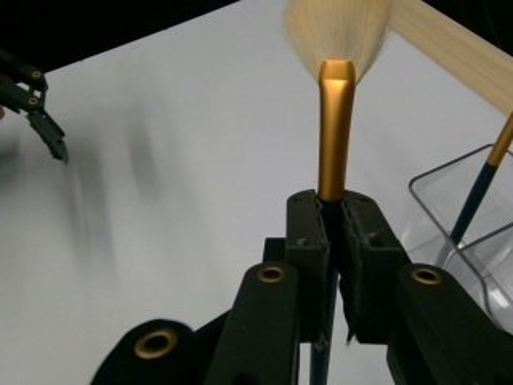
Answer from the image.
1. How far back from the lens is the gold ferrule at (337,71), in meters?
0.085 m
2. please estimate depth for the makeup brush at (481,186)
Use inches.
7.7 in
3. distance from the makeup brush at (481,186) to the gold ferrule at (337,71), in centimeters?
14.9 cm
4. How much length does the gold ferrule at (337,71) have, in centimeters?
3.7 cm
